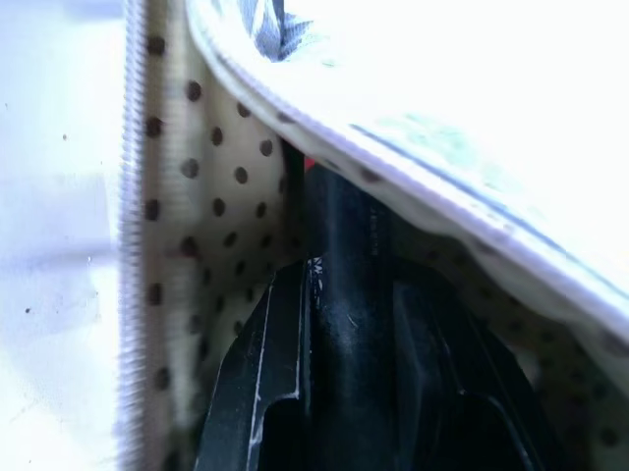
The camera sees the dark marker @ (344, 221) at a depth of 7.7 centimeters.
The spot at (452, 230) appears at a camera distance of 6.0 centimeters.
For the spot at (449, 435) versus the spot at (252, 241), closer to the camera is the spot at (449, 435).
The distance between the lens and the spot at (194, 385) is 7.1 centimeters.
